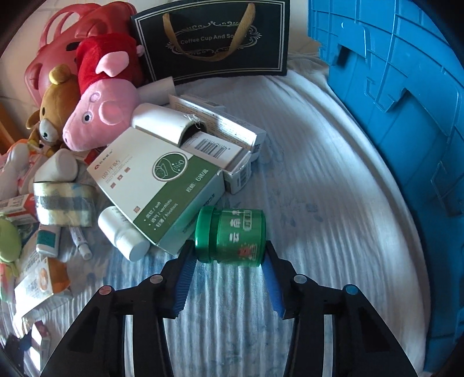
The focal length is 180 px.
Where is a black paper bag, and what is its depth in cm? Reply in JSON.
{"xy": [197, 51], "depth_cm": 23.5}
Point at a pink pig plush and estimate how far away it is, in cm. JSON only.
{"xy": [103, 108], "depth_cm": 14.1}
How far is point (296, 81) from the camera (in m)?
0.26
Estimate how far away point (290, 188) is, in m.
0.16
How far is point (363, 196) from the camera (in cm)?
14.6
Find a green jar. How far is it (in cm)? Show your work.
Pixel: (231, 236)
Edges: (195, 233), (265, 239)
Apparent size = √((265 - 195)² + (239 - 233)²) = 70 px
Real size ≈ 4.3 cm
Distance from the camera = focal length · real size / apparent size = 180 · 4.3 / 70 = 11.1 cm
